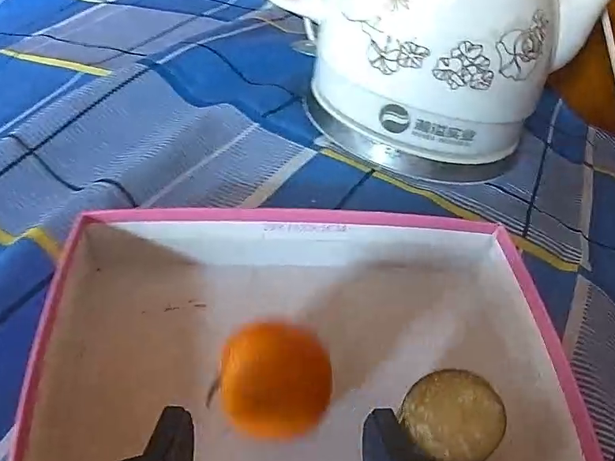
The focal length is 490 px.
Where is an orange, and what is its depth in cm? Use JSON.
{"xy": [272, 370], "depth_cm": 14.2}
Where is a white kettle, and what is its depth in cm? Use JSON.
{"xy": [444, 17], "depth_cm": 20.4}
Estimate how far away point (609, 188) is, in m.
0.297
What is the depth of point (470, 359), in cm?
18.8
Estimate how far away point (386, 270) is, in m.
0.213
